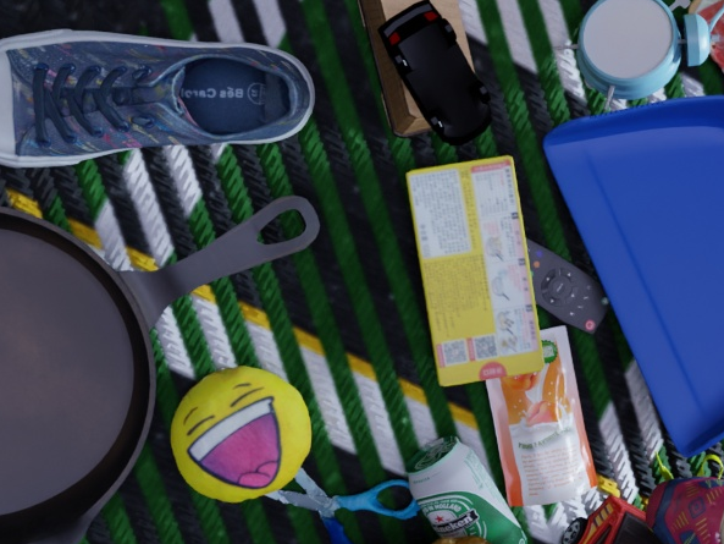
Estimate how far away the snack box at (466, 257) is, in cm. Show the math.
Endpoints: (459, 162), (492, 378)
Physical span ≈ 15.2 cm
Span in the image = √((492 − 459)² + (378 − 162)²) = 219 px
Focal length ≈ 1120 px
Distance = focal length × physical span / span in the image = 1120 × 15.2 / 219 = 77.7 cm
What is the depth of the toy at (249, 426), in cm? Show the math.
Endpoints: (170, 434), (311, 434)
Physical span ≈ 9.6 cm
Span in the image = 311 − 170 = 141 px
Distance = focal length × physical span / span in the image = 1120 × 9.6 / 141 = 76.3 cm
